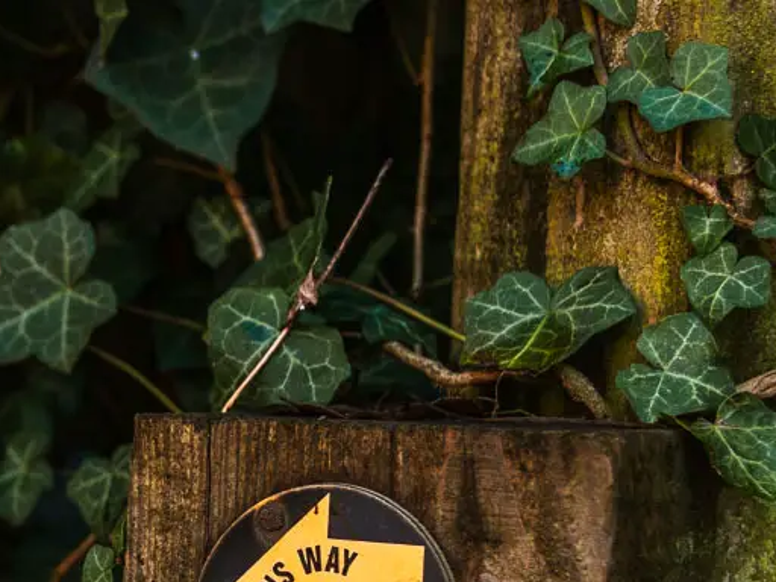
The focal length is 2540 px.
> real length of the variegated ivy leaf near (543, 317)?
47mm
